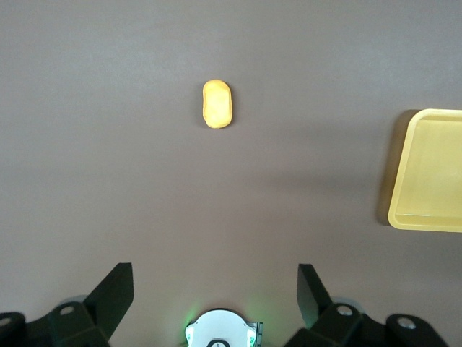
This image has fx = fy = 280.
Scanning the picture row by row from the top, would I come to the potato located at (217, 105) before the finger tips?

Yes.

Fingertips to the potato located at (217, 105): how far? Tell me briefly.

Estimated at 16.1 inches.

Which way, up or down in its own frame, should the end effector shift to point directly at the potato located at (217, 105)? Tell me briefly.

You'd move up.

